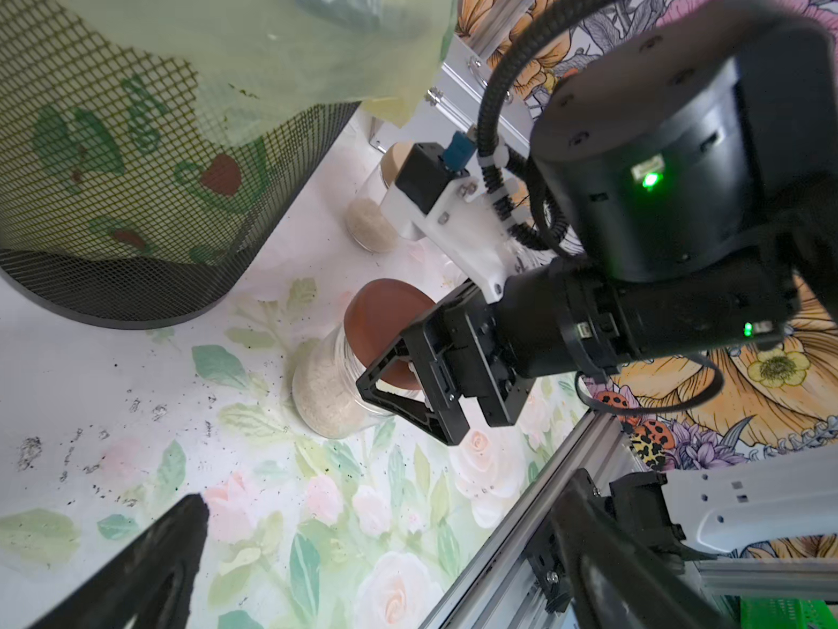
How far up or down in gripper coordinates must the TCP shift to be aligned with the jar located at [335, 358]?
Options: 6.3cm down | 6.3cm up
6.3cm down
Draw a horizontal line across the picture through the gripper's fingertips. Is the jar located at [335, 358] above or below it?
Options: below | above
above
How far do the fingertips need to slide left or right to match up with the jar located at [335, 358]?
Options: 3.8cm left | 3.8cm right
3.8cm left
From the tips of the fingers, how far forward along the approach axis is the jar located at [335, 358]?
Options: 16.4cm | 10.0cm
16.4cm
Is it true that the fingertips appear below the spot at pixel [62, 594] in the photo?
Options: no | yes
no
